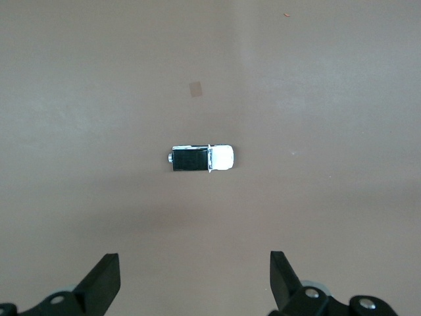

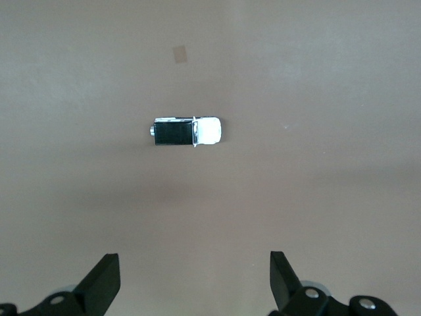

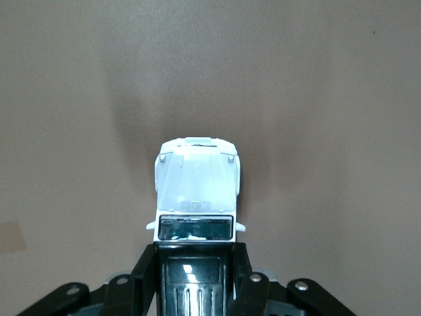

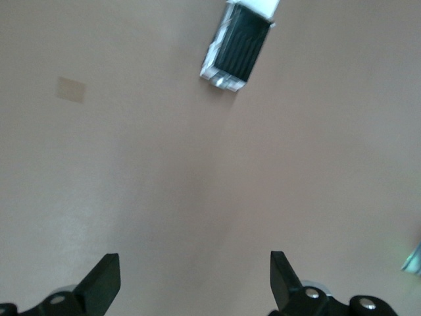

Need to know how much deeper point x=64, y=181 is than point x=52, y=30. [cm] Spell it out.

Five centimetres.

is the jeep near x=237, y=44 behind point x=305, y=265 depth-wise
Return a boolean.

False

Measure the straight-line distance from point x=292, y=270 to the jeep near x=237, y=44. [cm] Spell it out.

Twenty-two centimetres.

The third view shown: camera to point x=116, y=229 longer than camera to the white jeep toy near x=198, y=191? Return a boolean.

True

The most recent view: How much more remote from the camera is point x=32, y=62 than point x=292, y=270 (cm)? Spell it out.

Fifteen centimetres.

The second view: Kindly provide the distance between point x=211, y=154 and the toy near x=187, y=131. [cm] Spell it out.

Seven centimetres.

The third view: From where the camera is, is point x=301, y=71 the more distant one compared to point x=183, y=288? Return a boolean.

True

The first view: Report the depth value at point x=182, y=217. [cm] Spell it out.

Fifty-seven centimetres.

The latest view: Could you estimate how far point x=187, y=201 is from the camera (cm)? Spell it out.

Thirty-six centimetres.

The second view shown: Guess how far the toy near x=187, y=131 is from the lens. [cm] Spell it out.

Forty-eight centimetres.

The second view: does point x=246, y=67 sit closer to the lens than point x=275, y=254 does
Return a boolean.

False

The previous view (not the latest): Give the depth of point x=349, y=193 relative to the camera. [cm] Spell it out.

Eighteen centimetres.

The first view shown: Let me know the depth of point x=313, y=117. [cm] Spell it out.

Fifty-three centimetres.

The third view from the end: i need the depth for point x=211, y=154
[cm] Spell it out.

Fifty-two centimetres.

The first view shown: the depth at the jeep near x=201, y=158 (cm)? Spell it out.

Fifty-two centimetres.

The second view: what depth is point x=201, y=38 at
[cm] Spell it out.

Forty-seven centimetres.

